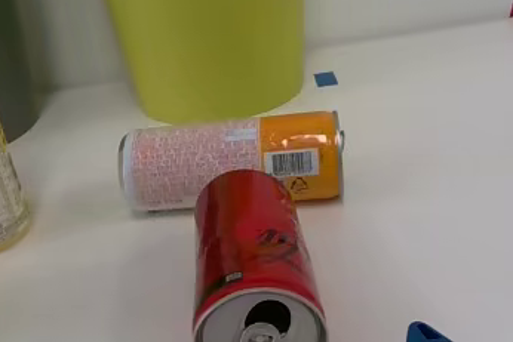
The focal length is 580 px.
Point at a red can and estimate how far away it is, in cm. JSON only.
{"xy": [258, 305], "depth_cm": 21.9}
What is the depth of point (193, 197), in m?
0.35
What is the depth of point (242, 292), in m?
0.21
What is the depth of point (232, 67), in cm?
47.9
